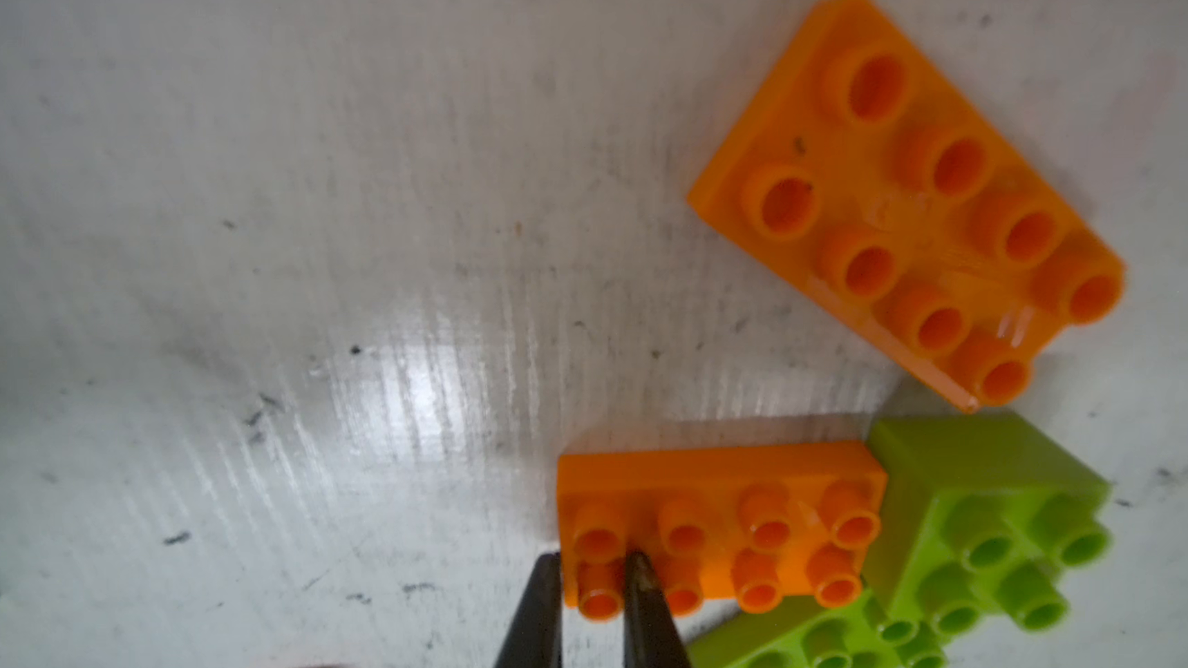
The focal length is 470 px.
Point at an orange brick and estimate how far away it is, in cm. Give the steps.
Location: (721, 524)
Edge pixels: (560, 540), (881, 522)
Apparent size = √((881 - 560)² + (540 - 522)²) = 322 px
Physical size ≈ 6.2 cm
Depth = focal length × physical size / apparent size = 470 × 6.2 / 322 = 9.0 cm
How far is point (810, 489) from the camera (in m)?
0.091
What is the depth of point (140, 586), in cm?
10.7
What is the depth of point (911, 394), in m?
0.096
